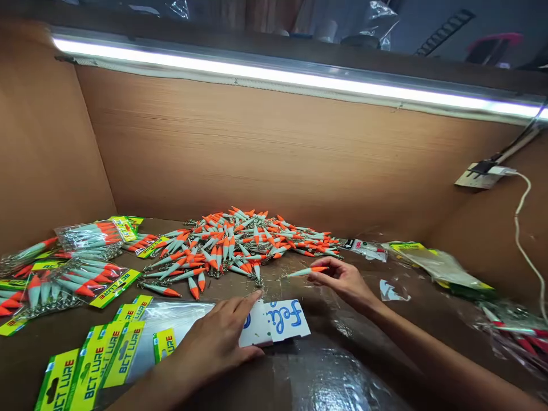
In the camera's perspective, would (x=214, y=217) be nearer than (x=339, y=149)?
No

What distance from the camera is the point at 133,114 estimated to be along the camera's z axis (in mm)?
469

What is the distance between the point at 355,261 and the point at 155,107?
0.861 meters

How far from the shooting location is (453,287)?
1.771ft

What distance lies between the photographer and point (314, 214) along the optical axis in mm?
672

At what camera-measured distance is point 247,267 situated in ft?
1.581

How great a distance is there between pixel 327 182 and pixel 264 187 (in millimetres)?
204

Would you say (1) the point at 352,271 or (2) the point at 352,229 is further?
(2) the point at 352,229

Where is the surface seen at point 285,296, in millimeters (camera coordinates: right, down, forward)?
(24, 280, 429)

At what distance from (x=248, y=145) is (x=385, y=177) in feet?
1.426

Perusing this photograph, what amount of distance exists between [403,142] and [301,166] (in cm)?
27.9

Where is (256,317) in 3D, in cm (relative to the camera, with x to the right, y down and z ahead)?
(-3.2, 26.0, 32.0)

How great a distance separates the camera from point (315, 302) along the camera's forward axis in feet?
1.419

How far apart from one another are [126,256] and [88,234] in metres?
0.116

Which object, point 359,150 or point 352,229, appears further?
point 352,229

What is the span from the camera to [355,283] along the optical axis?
34.6 centimetres

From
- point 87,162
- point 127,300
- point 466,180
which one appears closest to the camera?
point 127,300

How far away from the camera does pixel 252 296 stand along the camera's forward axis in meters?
0.329

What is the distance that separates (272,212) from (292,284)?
310mm

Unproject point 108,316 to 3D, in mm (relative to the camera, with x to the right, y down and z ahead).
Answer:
(-301, 270, 309)

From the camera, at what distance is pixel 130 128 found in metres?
0.490

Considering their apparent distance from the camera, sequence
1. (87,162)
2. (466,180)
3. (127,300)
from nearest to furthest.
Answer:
1. (127,300)
2. (87,162)
3. (466,180)

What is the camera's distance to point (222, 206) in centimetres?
65.9
